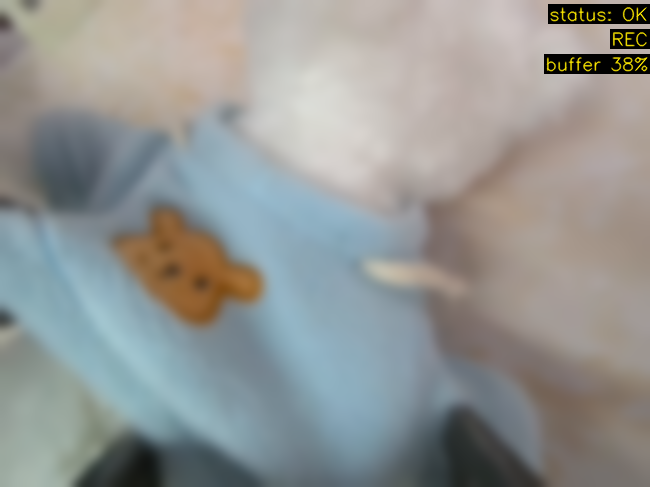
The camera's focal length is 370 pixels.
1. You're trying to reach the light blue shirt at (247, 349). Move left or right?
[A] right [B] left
B
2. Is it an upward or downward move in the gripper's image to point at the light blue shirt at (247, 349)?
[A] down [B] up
B
